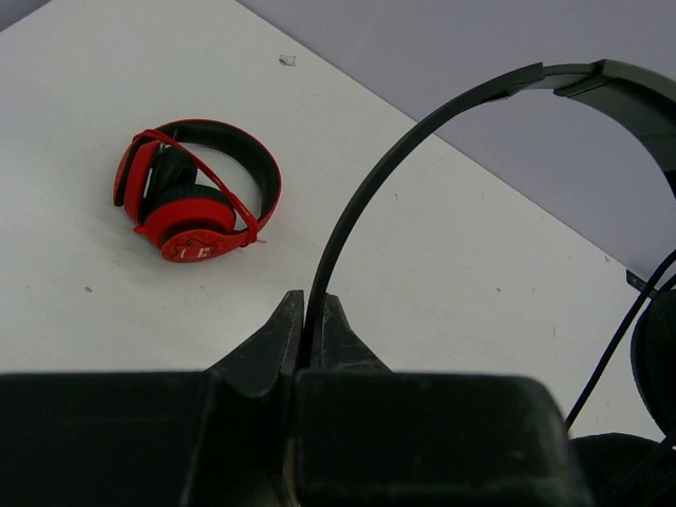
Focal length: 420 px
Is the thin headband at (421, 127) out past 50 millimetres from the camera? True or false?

True.

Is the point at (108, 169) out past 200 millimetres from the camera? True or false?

True.

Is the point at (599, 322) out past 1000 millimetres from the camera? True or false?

False.

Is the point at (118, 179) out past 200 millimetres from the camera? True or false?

True.

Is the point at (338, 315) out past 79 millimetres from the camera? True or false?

True.

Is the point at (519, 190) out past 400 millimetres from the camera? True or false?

True.

